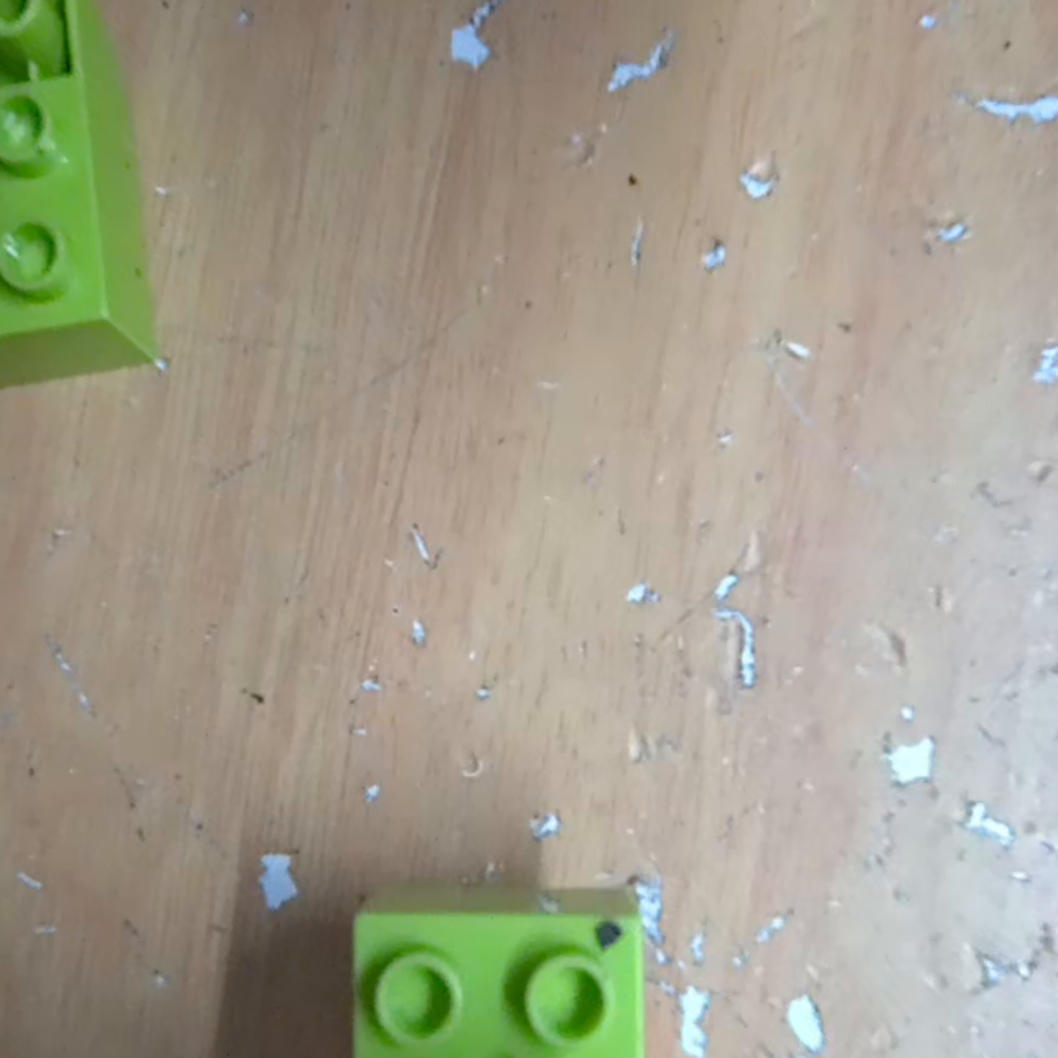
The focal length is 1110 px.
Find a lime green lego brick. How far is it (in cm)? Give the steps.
Location: (493, 978)
Endpoints: (355, 1010), (643, 1012)
Size in the image = √((643 - 355)² + (1012 - 1010)²) = 288 px
True size ≈ 2.8 cm
Depth = focal length · true size / size in the image = 1110 · 2.8 / 288 = 10.8 cm
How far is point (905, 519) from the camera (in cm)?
15.6
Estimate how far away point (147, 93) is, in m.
0.17
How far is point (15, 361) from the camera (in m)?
0.15
